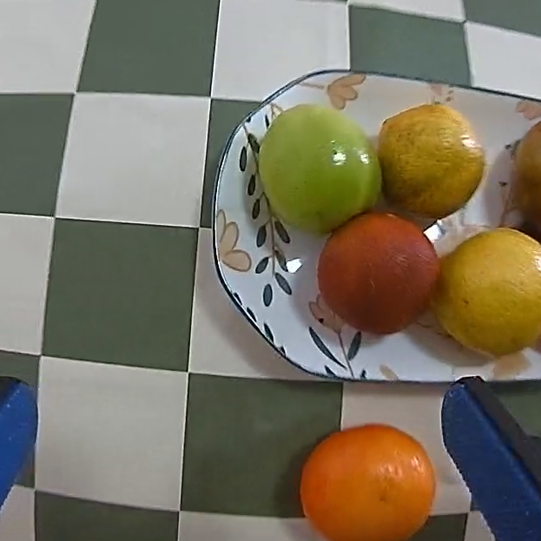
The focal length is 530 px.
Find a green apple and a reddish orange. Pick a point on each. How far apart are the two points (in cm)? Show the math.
Green apple: at (317, 162), depth ≈ 22.3 cm
Reddish orange: at (379, 268), depth ≈ 21.2 cm
Offset in the image plane ≈ 5.1 cm
Depth offset = 22.3 - 21.2 = 1.1 cm
Straight-line distance = √(offset in the image plane² + depth offset²) = √(5.1² + 1.1²) = 5.2 cm
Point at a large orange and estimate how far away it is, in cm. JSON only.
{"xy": [370, 480], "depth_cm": 20.4}
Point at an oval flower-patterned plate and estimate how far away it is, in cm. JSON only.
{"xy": [268, 260], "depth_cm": 26.0}
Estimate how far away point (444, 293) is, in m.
0.23
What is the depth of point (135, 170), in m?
0.28
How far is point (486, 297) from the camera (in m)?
0.21
